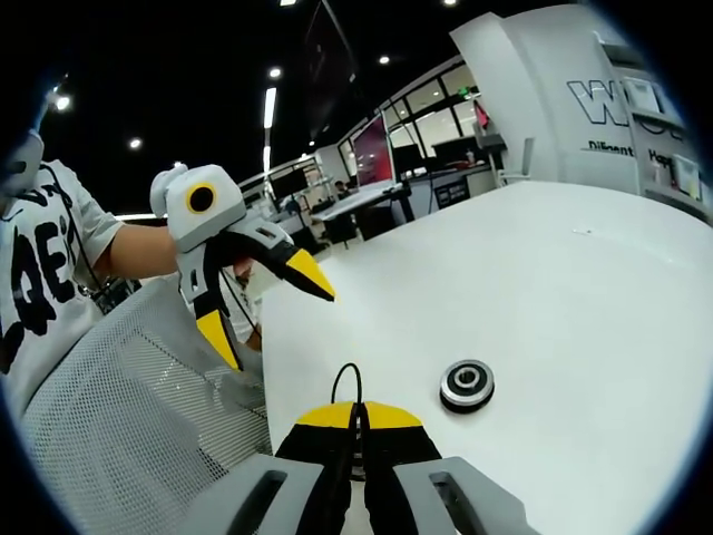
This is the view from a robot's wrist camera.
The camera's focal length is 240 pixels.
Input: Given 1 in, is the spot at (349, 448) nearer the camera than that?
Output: No.
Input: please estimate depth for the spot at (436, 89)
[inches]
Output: ~98 in.
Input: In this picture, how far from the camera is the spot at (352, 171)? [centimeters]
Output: ~453 cm.
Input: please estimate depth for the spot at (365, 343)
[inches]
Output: ~10 in.
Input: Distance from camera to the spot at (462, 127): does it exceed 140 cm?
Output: Yes.
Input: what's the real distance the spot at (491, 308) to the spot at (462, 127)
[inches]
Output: ~137 in.
